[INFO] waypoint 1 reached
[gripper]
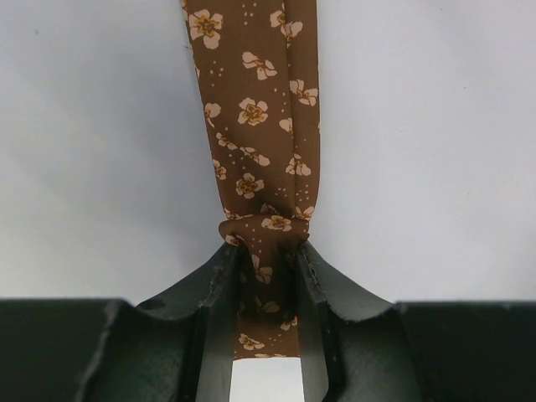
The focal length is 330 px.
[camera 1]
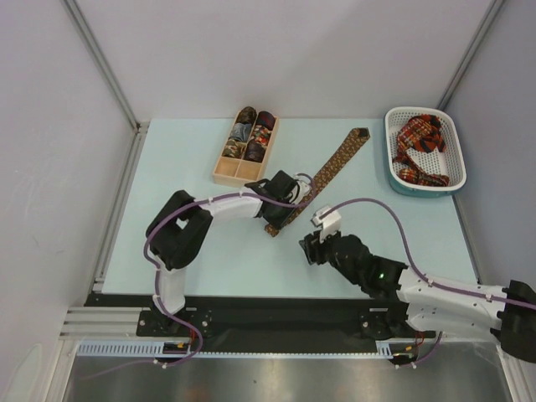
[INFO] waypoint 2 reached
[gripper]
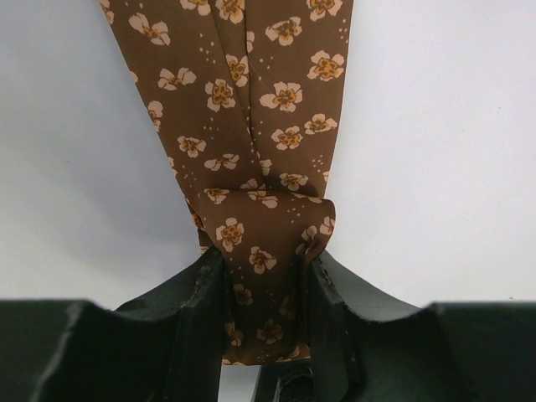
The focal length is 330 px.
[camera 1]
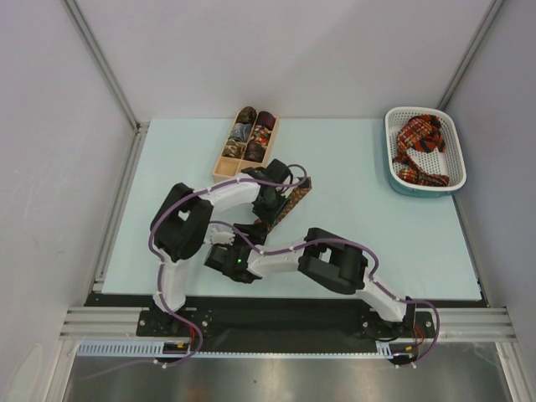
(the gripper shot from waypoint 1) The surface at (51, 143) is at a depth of 134mm.
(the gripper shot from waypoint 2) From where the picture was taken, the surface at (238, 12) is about 98mm away.
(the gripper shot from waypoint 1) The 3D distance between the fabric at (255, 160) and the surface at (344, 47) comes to 53mm.
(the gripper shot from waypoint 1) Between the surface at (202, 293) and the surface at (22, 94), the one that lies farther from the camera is the surface at (22, 94).
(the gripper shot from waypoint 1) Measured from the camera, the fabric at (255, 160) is 120mm away.
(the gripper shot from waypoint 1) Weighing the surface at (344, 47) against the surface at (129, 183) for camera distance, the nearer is the surface at (344, 47).
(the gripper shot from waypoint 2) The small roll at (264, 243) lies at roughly 115mm from the camera.
